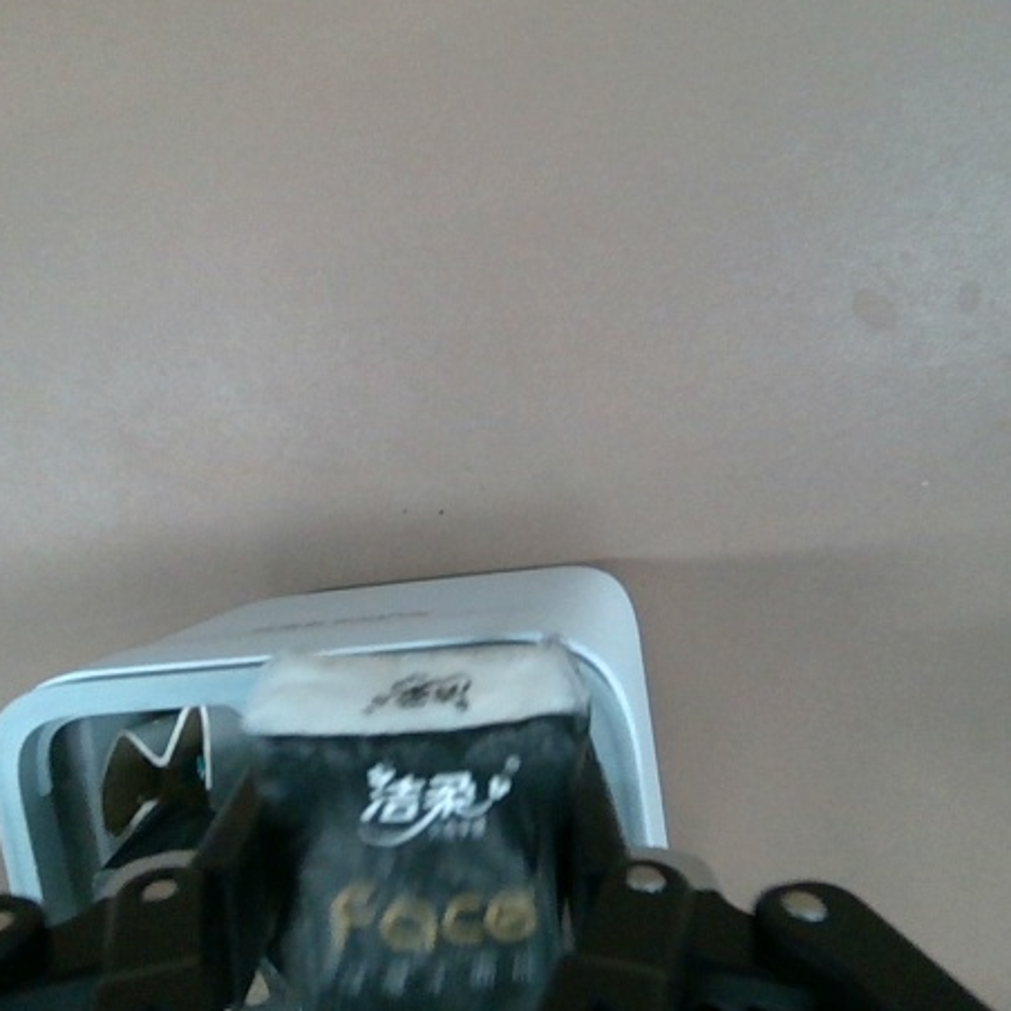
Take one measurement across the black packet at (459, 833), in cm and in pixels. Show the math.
Physical span ≈ 4.3 cm
Edges: (292, 843), (582, 827)
Apparent span = √((582 - 292)² + (843 - 827)²) = 290 px
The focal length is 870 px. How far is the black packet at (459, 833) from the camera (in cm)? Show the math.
Distance = focal length · physical span / apparent span = 870 · 4.3 / 290 = 12.9 cm
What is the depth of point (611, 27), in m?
0.273
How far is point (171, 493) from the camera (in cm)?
31.9
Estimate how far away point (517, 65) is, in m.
0.280
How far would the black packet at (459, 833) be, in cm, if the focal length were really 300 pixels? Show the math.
Distance = focal length · physical span / apparent span = 300 · 4.3 / 290 = 4.4 cm
